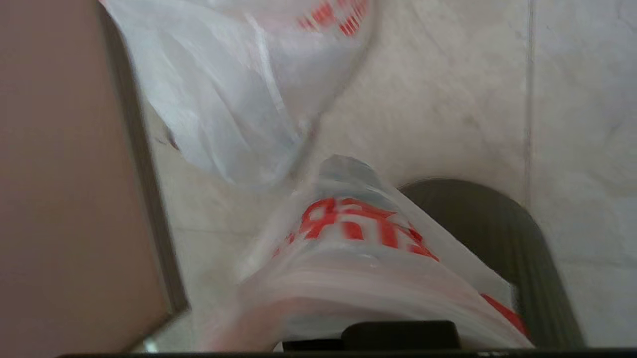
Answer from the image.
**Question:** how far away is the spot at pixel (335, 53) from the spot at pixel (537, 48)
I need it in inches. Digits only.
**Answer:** 8.1

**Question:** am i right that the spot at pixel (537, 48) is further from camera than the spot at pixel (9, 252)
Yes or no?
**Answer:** No

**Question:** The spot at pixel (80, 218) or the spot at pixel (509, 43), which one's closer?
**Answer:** spot at pixel (509, 43)

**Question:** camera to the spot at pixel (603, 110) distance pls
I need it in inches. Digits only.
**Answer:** 12.1

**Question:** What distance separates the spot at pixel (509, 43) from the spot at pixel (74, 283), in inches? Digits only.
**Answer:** 26.7

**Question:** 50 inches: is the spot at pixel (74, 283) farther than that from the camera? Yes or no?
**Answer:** No

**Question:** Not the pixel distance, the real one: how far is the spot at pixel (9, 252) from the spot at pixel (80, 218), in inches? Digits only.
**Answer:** 3.7

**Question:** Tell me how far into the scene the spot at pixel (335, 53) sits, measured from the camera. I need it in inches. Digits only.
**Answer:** 13.4

